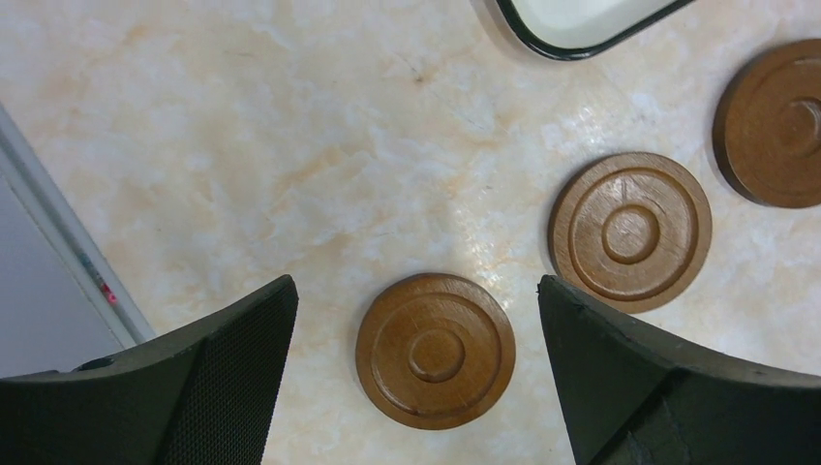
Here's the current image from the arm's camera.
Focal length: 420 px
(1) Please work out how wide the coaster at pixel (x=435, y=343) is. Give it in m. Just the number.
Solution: 0.108
